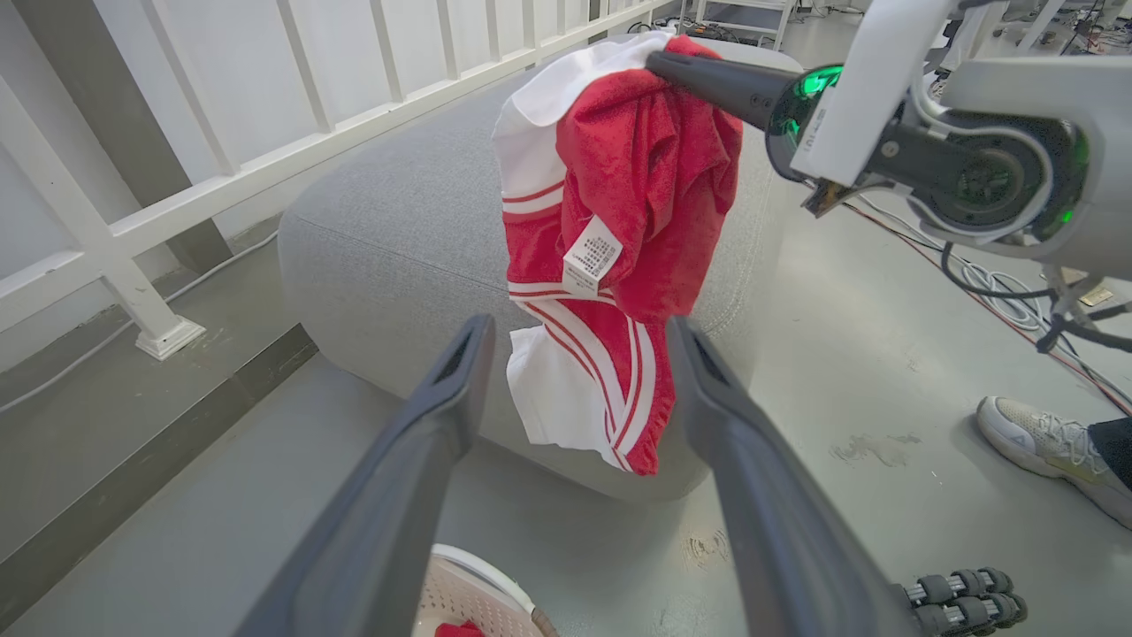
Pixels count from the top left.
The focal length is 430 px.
Prompt: Do you know how wide the white label at <592, 257> is?
1) 4.0 inches
2) 0.9 inches
3) 8.3 inches
4) 1.9 inches
Response: 2)

Prompt: How far does the camera sit from the hanging red-and-white garment at <654, 178>?
1) 21.2 inches
2) 13.5 inches
3) 33.4 inches
4) 8.6 inches
Response: 4)

Prompt: Next: overall length of the white label at <592, 257>.
1) 0.9 inches
2) 1.6 inches
Response: 2)

